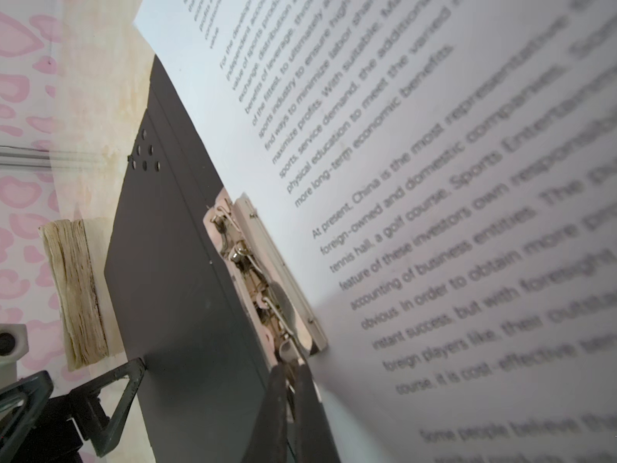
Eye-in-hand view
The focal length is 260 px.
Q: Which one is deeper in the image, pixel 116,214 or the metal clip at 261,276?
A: pixel 116,214
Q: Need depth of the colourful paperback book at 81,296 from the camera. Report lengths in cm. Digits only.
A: 33.6
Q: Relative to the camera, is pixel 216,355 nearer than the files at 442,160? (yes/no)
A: no
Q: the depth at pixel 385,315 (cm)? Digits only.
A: 8.0
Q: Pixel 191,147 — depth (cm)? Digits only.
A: 14.3
